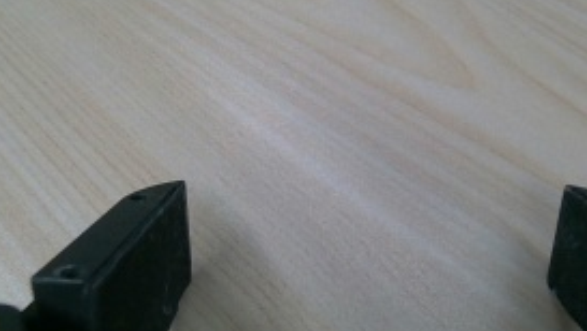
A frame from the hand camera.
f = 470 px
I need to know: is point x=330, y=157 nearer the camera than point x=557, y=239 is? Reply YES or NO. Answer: NO
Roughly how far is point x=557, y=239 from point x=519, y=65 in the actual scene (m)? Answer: around 0.064 m
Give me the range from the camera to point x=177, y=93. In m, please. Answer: around 0.130 m
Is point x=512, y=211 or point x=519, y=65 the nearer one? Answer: point x=512, y=211
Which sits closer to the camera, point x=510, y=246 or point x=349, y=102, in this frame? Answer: point x=510, y=246
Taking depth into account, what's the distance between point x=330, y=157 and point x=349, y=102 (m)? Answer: around 0.018 m
